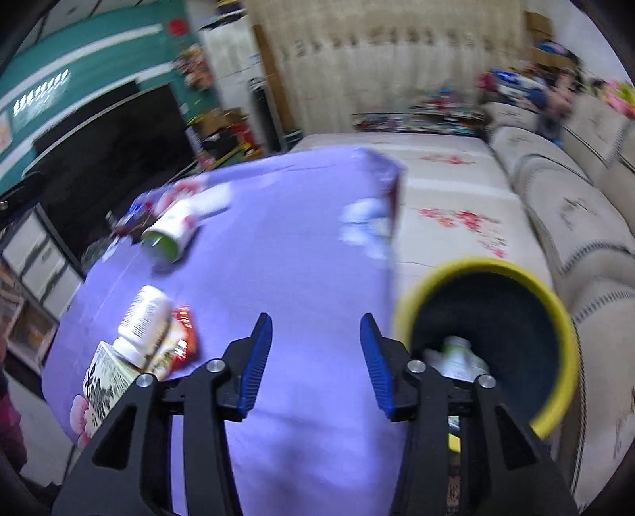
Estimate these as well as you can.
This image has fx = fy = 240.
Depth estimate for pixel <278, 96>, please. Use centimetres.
222.8 centimetres
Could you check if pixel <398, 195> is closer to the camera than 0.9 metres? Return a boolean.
true
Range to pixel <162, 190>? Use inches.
19.9 inches
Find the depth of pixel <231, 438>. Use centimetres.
14.1 centimetres
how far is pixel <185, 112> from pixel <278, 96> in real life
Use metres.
1.014 metres
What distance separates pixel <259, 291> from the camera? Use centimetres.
24.1 centimetres
